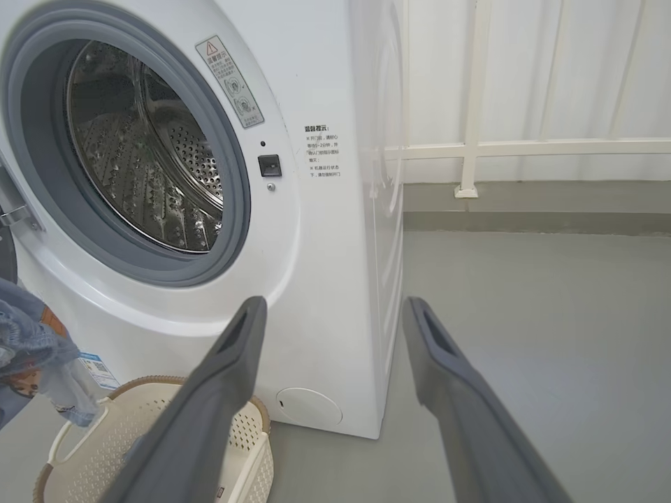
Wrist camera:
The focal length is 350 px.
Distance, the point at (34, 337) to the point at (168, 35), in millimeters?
about 274 mm

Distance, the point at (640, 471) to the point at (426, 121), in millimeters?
about 936 mm

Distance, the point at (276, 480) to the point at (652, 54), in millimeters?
about 1244 mm

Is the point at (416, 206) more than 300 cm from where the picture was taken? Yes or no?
no

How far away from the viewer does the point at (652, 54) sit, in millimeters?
about 836 mm

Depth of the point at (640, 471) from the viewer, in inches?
about 18.2 in

